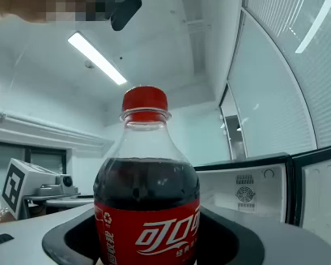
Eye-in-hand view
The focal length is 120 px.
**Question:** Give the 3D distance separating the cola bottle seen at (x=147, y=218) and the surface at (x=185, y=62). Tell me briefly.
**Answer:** Estimated: 3.03m.

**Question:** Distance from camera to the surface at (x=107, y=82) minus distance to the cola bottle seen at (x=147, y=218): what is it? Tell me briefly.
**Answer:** Estimated 2.63m.

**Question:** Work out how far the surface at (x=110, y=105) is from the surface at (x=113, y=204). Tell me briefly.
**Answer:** That's roughly 3.82m.

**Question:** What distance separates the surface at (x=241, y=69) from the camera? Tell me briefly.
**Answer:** That's 1.24m.

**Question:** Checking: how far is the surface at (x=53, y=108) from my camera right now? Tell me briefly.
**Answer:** Depth: 1.87m.

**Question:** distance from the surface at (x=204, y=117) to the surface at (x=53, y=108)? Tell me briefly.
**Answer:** approx 3.22m

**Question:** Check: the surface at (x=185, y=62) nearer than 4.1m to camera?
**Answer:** Yes.

